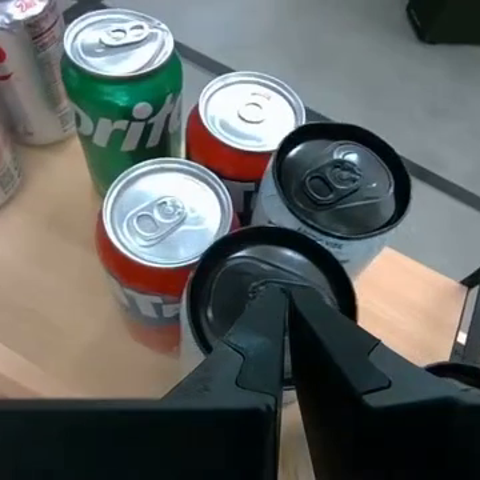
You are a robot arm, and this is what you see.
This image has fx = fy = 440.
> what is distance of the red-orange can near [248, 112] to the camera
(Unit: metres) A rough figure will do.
0.22 m
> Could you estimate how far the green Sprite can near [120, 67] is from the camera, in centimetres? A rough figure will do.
22 cm
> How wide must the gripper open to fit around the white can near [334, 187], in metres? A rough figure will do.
0.05 m
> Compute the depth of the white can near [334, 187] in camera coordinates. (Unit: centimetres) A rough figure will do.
16 cm
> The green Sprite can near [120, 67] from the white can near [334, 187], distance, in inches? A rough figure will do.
5 in
